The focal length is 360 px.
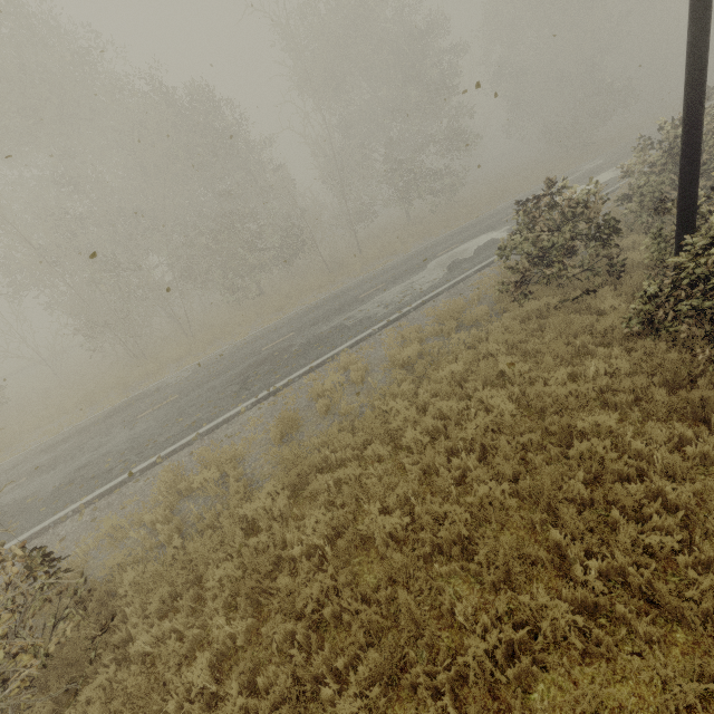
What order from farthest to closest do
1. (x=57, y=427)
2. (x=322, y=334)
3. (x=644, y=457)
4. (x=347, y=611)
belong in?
(x=57, y=427) → (x=322, y=334) → (x=644, y=457) → (x=347, y=611)

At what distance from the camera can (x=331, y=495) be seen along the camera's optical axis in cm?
653

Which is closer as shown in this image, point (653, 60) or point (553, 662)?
point (553, 662)

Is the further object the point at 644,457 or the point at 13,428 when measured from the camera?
the point at 13,428

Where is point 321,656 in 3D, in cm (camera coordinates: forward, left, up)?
(419, 41, -352)

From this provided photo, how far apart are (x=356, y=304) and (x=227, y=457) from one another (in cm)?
902

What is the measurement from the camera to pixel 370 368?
10.4 meters

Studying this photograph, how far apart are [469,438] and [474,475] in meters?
0.85

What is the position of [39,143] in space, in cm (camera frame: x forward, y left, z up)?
(1775, 1578, 1062)

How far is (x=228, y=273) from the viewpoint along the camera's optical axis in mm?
23875

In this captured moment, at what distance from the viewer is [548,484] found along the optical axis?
16.0 ft

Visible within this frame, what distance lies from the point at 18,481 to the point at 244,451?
28.3 feet

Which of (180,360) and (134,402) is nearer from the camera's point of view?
(134,402)

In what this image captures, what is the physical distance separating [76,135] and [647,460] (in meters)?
24.3

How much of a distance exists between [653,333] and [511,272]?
373 centimetres

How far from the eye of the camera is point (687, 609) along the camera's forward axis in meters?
3.46

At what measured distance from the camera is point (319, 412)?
9.02 m

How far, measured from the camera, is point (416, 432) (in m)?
6.90

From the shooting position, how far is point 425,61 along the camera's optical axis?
22.7 metres

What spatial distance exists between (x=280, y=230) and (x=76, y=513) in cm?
1964

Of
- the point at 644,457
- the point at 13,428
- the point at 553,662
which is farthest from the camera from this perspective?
the point at 13,428

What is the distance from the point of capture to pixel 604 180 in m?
20.1

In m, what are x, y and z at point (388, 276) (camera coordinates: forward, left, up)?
(17.84, -1.59, 4.04)
